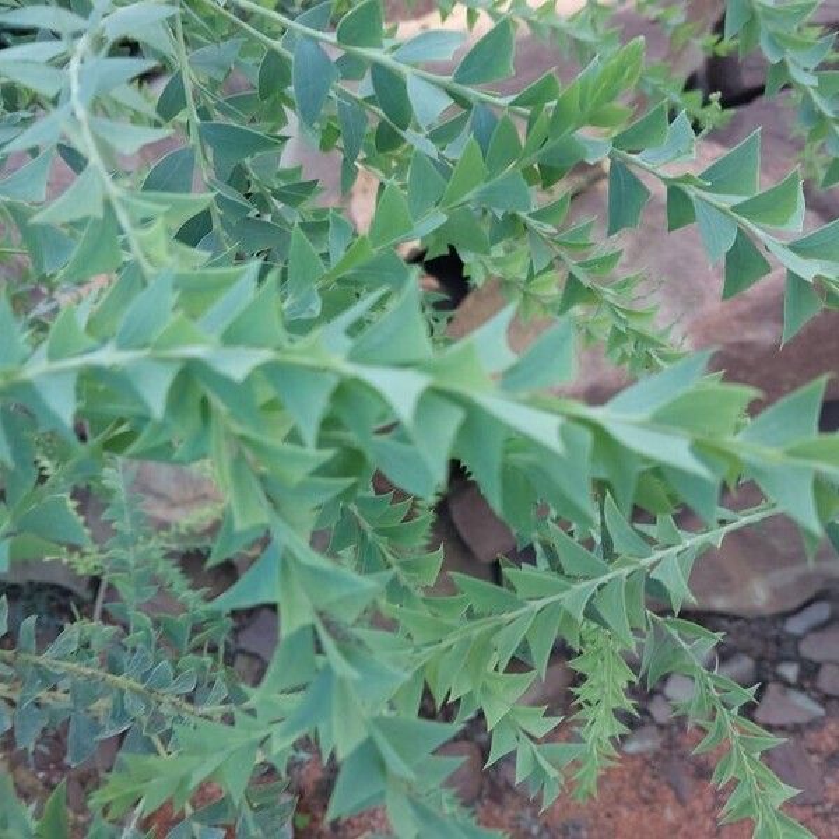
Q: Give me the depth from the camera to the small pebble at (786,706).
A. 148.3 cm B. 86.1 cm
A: B
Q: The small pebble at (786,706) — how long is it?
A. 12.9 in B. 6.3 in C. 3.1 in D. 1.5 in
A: D
